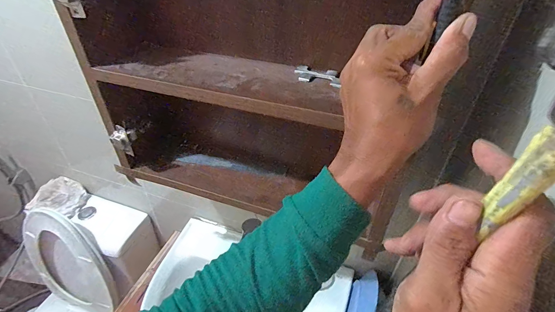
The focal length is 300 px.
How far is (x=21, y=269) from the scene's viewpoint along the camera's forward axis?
126.3cm

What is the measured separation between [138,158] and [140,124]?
0.251 feet

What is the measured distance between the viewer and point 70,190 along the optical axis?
3.112 feet

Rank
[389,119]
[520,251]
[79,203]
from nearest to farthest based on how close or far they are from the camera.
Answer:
[520,251], [389,119], [79,203]

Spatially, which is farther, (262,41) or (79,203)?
(79,203)

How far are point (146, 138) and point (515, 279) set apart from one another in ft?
1.869

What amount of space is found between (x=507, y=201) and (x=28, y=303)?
5.164 ft

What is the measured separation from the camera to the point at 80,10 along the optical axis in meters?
0.426

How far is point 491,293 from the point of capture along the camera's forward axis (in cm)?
16.8

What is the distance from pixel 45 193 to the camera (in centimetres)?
93.4

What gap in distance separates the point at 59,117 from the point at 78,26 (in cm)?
69.2

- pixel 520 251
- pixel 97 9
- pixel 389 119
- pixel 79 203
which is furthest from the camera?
pixel 79 203

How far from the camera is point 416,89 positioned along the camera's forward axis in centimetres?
24.5

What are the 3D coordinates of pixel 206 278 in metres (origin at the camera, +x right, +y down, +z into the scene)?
(-0.068, 0.117, 0.290)

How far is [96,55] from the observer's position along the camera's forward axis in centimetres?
46.3

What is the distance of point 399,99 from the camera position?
0.241m

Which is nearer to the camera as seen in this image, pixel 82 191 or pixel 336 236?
pixel 336 236

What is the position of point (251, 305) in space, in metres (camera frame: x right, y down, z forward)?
(-0.023, 0.133, 0.267)

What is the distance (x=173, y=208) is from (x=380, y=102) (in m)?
0.904

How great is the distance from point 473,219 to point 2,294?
4.887ft

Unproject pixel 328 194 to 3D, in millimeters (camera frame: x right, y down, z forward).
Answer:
(45, 34, 267)

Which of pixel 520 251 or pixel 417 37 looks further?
pixel 417 37

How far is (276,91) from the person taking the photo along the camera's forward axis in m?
0.425
